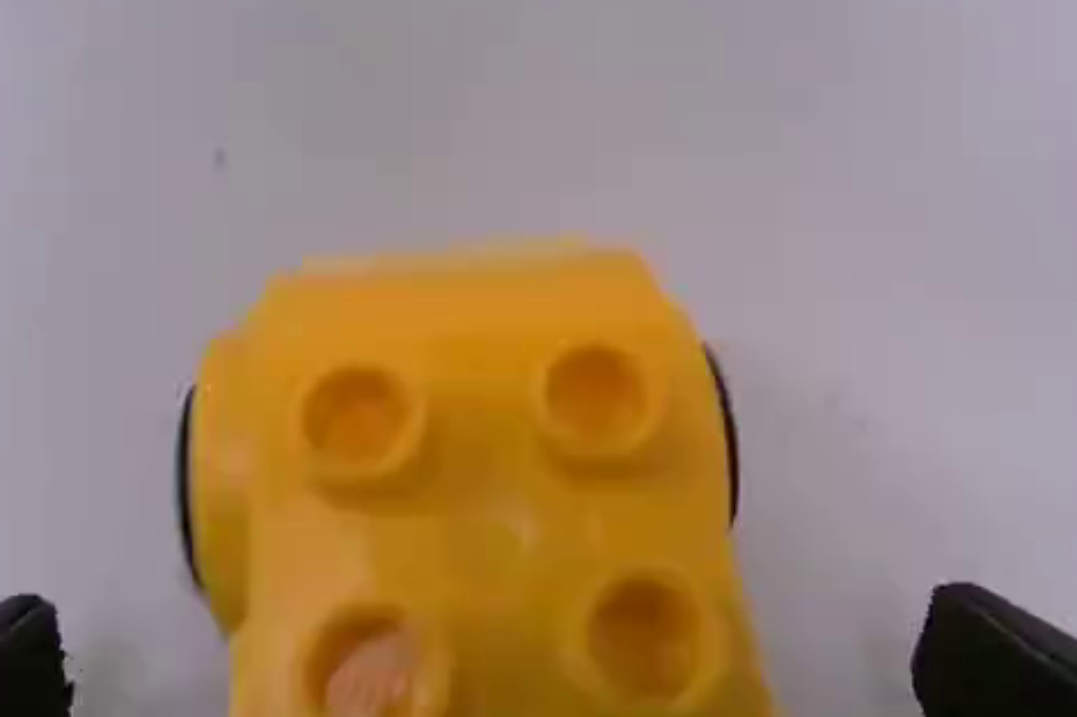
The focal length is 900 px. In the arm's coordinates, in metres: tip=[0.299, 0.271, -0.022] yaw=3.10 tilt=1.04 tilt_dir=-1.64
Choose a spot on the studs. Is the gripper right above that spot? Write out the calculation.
Studs: pixel (647, 633)
Spot straight below the gripper: (495, 642)
Gap right in the image ≈ 0.009 m
Gap up in the image ≈ -0.009 m
Image right, in the arm's axes = (cos(yaw), sin(yaw)) = (cos(3.10), sin(3.10)) = (-0.999, 0.042)
Image up, in the arm's axes = (-sin(yaw), cos(yaw)) = (-0.042, -0.999)
Move = gap right · image right + gap up · image up = 0.009 · (-0.999, 0.042) + (-0.009) · (-0.042, -0.999) = (-0.009, 0.009) m
New position = tip + move = (0.299, 0.271) + (-0.009, 0.009) = (0.290, 0.280) m
Distance to move = √((-0.009)² + 0.009²) = 0.013 m
Lined up (within 0.02 m)? 0.013 < 0.02, so yes
